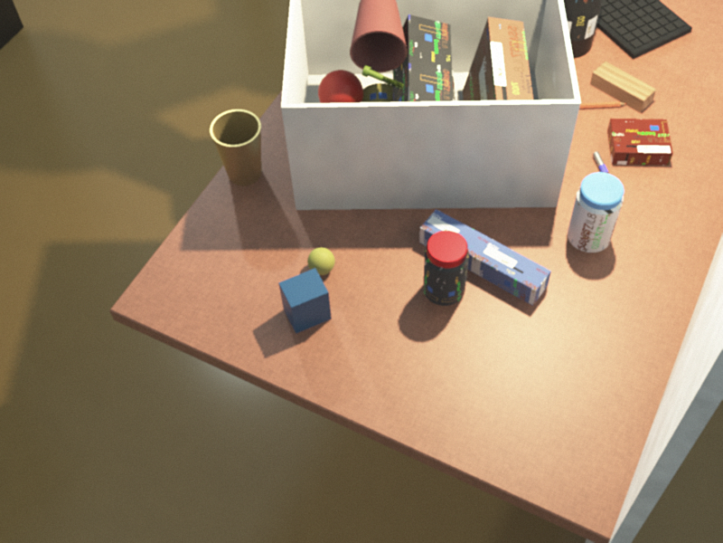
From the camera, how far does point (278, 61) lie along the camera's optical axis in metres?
2.604

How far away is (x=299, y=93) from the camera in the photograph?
142.2 centimetres

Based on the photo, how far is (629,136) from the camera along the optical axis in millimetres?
1440

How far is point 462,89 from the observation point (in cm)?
154.8

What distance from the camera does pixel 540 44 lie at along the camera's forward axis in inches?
59.08

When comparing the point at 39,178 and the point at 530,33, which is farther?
the point at 39,178

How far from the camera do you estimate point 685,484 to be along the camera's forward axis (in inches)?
72.98

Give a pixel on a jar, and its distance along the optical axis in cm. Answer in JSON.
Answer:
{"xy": [596, 212], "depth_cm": 127.1}

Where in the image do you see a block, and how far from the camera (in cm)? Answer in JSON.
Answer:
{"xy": [623, 86], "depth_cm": 150.3}

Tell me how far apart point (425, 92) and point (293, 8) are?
0.232 meters

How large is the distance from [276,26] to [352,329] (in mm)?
1630

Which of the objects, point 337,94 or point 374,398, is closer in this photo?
point 374,398

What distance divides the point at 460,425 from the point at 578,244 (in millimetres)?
336

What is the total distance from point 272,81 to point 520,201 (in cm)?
133.3

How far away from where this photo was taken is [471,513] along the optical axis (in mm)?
1834

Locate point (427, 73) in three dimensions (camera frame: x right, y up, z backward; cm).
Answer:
(9.8, 29.0, -134.6)

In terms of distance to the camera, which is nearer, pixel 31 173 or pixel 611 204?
pixel 611 204

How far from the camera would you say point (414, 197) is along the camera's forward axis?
138.7cm

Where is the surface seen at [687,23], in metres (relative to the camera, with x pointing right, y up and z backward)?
(0.579, 0.441, -1.628)
